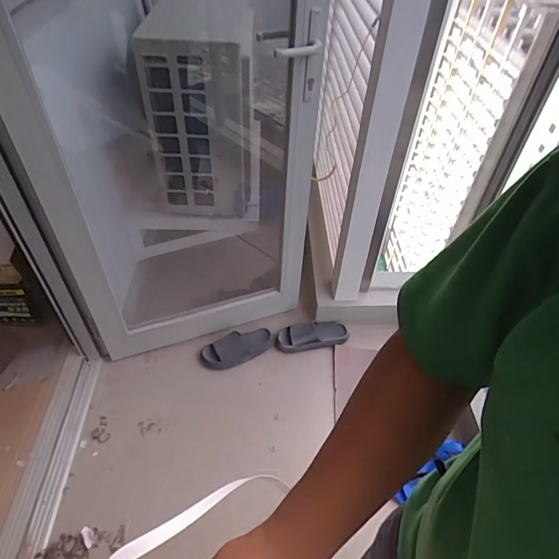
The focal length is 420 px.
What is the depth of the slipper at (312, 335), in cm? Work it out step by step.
Opposite edges: (274, 342), (347, 330)
Physical size across the view ≈ 28.5 cm
Size in the image = √((347 - 274)² + (342 - 330)²) = 74 px
Depth = focal length · physical size / size in the image = 420 · 28.5 / 74 = 161.8 cm
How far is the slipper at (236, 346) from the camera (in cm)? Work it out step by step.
Opposite edges: (202, 363), (270, 332)
Physical size across the view ≈ 28.6 cm
Size in the image = √((270 - 202)² + (363 - 332)²) = 75 px
Depth = focal length · physical size / size in the image = 420 · 28.6 / 75 = 160.2 cm
